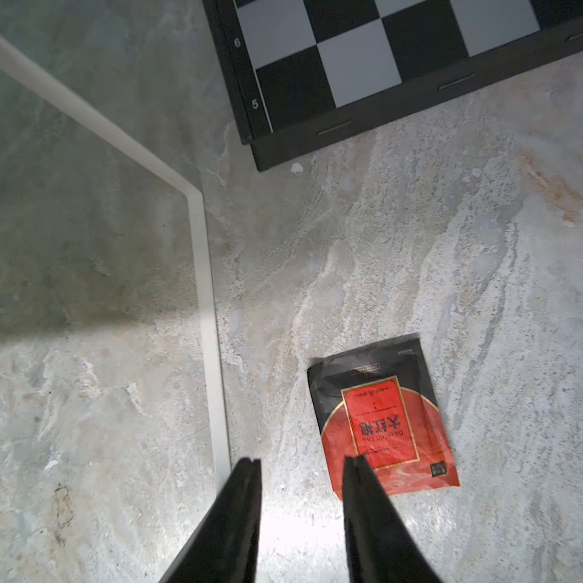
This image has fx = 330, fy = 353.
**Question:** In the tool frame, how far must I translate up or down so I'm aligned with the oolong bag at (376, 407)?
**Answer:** 75 millimetres down

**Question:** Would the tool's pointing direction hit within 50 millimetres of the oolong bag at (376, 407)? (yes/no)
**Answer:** no

